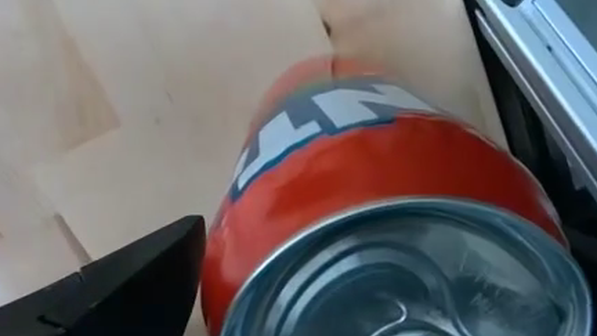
Depth of the spot at column 289, row 18 from the viewer? Roughly is fine. -> roughly 170 mm
The spot at column 257, row 73 and the spot at column 455, row 311: which of them is farther from the lens? -> the spot at column 257, row 73
Which is nearer to us in this shot, the spot at column 527, row 145 or the spot at column 337, row 148? -> the spot at column 337, row 148
Work out how far the spot at column 55, row 32 is from the camera's viewpoint. Roughly is fine. -> roughly 171 mm
quick q: the spot at column 554, row 75 under 300 mm from the cam? -> yes
I need the actual distance from the spot at column 527, row 145 to the spot at column 55, row 32, not the on-screen one. Roughly is fine. -> roughly 195 mm
How much distance lies between the spot at column 289, row 18 and the spot at column 455, row 311, point to point? Roughly is fine. -> roughly 131 mm
The spot at column 257, row 73 and the spot at column 337, row 148: distance? Roughly is fine. -> roughly 111 mm
